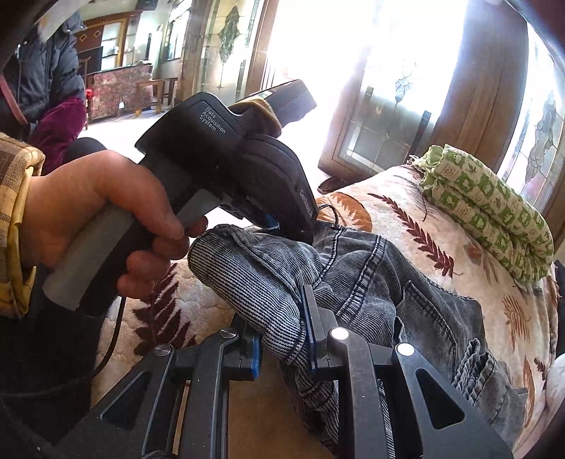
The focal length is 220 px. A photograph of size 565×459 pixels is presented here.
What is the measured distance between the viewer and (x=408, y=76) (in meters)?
0.790

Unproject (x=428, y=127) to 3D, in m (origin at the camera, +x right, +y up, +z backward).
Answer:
(0.781, 0.569, -0.841)

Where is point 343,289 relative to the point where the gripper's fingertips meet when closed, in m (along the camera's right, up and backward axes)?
(0.043, -0.001, -0.016)

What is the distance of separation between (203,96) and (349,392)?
4.88 inches

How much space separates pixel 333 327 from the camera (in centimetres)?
8.6

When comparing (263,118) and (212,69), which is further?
(212,69)

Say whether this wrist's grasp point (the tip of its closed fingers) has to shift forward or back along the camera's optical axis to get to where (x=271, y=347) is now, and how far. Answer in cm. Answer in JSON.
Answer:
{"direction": "back", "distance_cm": 4.1}

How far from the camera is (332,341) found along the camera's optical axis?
7.5 cm

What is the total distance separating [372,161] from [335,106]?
0.437 m

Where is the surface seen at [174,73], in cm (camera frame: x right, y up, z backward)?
(-154.4, 234.6, -221.1)

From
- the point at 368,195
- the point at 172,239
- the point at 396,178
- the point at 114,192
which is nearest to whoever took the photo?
the point at 114,192

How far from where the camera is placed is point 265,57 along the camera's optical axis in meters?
1.357

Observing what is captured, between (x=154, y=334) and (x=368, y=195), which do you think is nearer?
(x=154, y=334)

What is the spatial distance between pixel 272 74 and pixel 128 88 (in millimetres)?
2099

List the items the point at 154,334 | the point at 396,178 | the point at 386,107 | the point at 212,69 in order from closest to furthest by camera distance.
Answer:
the point at 154,334 → the point at 396,178 → the point at 386,107 → the point at 212,69

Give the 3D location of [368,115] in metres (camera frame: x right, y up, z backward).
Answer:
(0.527, 0.724, -1.090)

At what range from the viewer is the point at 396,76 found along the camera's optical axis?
2.771 ft

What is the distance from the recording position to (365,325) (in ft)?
0.411

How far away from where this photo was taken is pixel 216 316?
0.167 meters

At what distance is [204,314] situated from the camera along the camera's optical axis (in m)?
0.166

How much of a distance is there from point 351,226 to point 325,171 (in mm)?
1273

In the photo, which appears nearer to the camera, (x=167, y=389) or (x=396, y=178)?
(x=167, y=389)

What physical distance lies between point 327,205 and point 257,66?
1787 millimetres

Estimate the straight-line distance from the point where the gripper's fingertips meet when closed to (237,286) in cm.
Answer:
4.2

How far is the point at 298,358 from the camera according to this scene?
8.7 cm

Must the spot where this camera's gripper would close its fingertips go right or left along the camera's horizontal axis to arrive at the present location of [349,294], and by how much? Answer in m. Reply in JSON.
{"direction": "right", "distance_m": 0.047}

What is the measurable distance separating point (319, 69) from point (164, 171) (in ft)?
5.981
